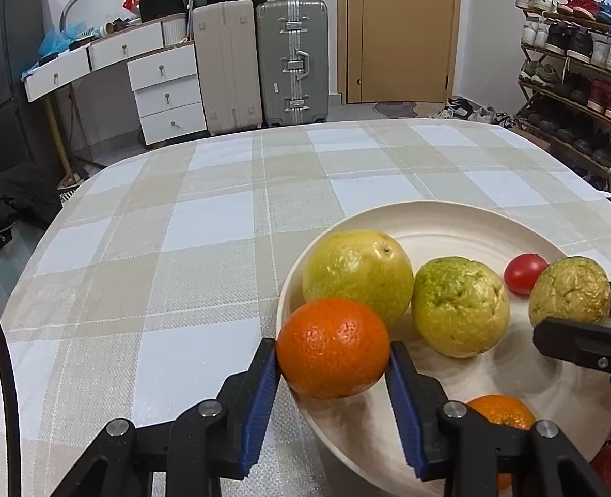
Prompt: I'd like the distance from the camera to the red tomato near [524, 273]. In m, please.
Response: Roughly 0.161 meters

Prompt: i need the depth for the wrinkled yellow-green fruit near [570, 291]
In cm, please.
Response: Roughly 10.6 centimeters

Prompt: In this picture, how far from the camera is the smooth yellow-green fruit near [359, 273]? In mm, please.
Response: Roughly 127 millimeters

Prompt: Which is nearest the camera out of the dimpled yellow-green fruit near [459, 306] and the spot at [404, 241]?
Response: The dimpled yellow-green fruit near [459, 306]

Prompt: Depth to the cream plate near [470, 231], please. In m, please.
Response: Roughly 0.205 meters

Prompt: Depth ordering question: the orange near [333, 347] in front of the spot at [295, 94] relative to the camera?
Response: Yes

